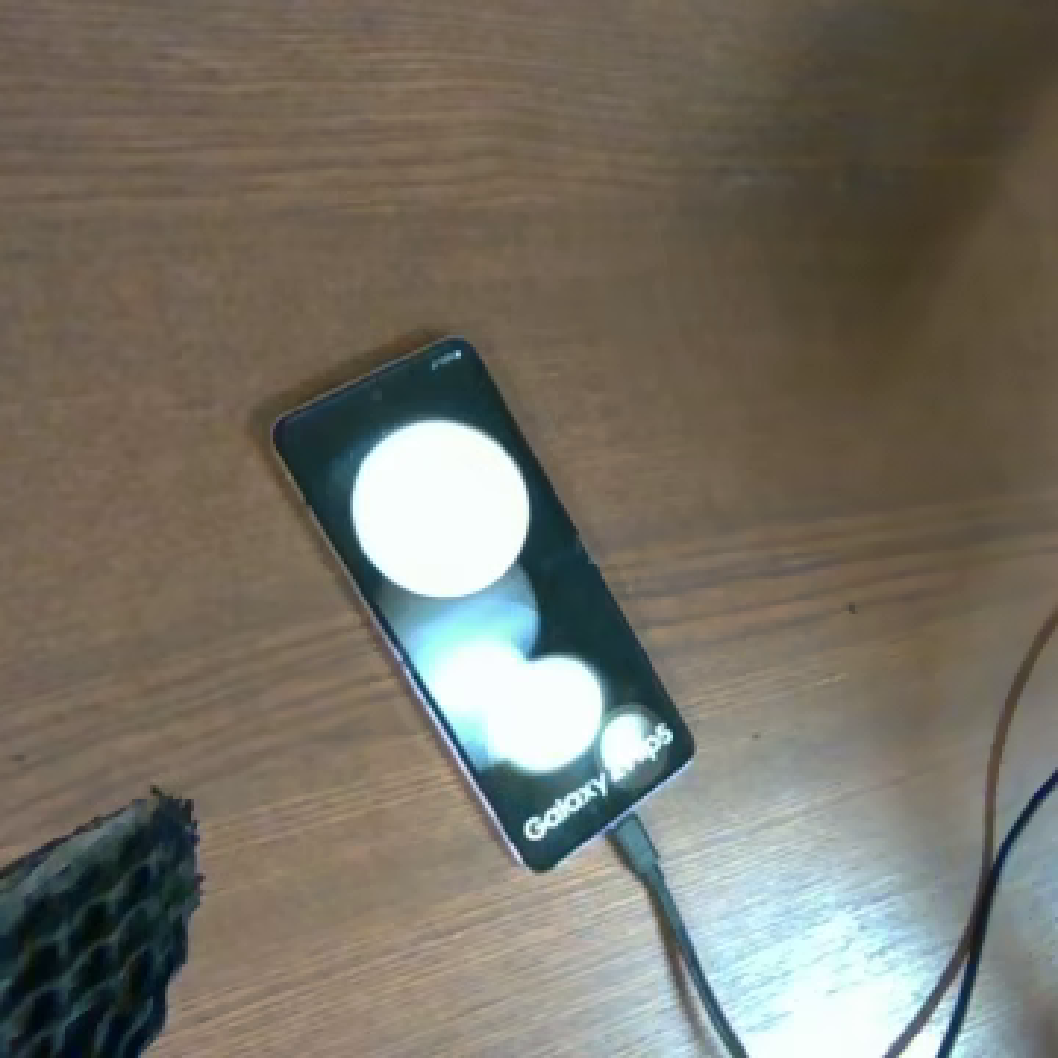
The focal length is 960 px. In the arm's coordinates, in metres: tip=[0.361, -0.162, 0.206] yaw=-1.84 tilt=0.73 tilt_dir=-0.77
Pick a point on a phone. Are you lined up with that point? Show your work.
Phone: at (407, 456)
Where the gripper would land, going straight down: (367, 746)
Error right in the image ≈ 0.005 m
Error up in the image ≈ 0.090 m
Image right, in the arm's axes = (cos(yaw), sin(yaw)) = (cos(-1.84), sin(-1.84)) = (-0.266, -0.964)
Image up, in the arm's axes = (-sin(yaw), cos(yaw)) = (0.964, -0.266)
Move = error right × image right + error up × image up = 0.005 × (-0.266, -0.964) + 0.090 × (0.964, -0.266) = (0.085, -0.029) m
Target = tip + move = (0.361, -0.162) + (0.085, -0.029) = (0.446, -0.191) m
Length of the move = √(0.085² + (-0.029)²) = 0.090 m
Lined up (within 0.02 m)? 0.090 ≥ 0.02, so no
